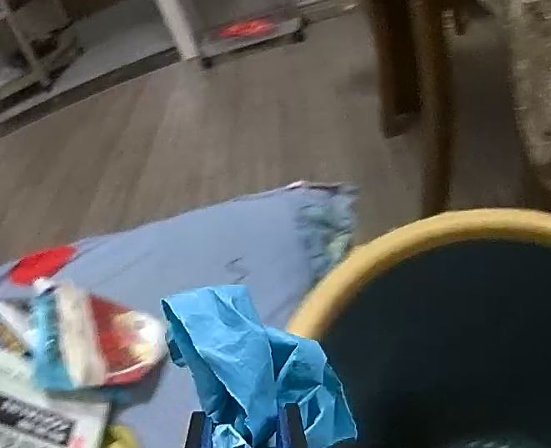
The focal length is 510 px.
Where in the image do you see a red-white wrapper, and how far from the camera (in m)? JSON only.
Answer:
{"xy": [106, 350], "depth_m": 0.328}

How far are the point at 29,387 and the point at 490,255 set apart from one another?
1.085 ft

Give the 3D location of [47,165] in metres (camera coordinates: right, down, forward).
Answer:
(-0.688, -0.195, 1.456)

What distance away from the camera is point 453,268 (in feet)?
1.145

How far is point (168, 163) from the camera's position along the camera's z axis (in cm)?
117.3

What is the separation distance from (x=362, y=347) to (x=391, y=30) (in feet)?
2.286

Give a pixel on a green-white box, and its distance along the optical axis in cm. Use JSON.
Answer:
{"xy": [14, 417], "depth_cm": 28.6}

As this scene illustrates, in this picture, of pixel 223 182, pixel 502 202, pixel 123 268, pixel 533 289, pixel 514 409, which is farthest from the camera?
pixel 223 182

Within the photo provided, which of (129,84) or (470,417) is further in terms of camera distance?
(129,84)

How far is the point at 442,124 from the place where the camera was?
2.019 feet

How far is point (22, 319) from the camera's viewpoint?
15.18 inches

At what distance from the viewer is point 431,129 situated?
63.1 cm

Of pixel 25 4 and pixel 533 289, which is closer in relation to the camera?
pixel 533 289

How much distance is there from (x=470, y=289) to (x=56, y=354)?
0.298m

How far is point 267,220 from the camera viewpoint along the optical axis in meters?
0.452

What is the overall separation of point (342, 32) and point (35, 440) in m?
1.504

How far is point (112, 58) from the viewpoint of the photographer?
2.238 meters

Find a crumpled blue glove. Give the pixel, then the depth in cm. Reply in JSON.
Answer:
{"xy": [256, 384], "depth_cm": 12.4}

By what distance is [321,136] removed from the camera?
1.055 m

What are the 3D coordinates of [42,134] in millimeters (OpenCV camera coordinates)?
(-848, -351, 1736)
